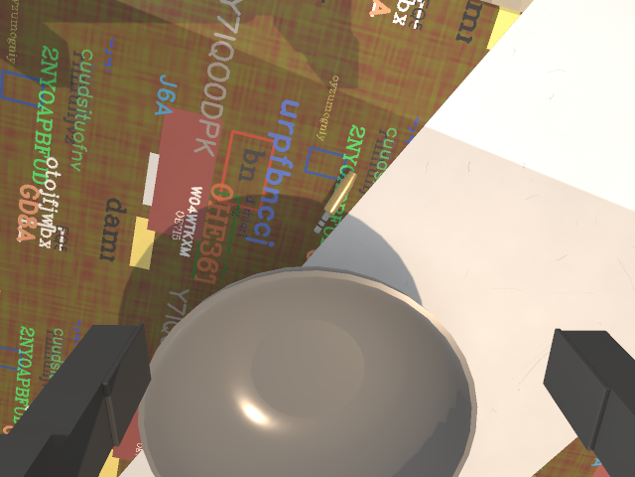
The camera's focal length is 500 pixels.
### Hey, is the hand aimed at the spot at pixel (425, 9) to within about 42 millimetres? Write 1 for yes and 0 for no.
0

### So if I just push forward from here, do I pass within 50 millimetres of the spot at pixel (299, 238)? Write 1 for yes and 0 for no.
1

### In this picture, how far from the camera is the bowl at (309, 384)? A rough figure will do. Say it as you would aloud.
Three hundred ten millimetres

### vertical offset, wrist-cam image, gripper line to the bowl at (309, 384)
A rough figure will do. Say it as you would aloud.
Down: one hundred twenty-one millimetres

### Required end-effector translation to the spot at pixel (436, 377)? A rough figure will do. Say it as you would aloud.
Right: fifty-nine millimetres, down: ninety-nine millimetres, forward: one hundred twenty-one millimetres

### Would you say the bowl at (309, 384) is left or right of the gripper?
Left

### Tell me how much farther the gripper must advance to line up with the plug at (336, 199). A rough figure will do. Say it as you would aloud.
One hundred forty-eight millimetres

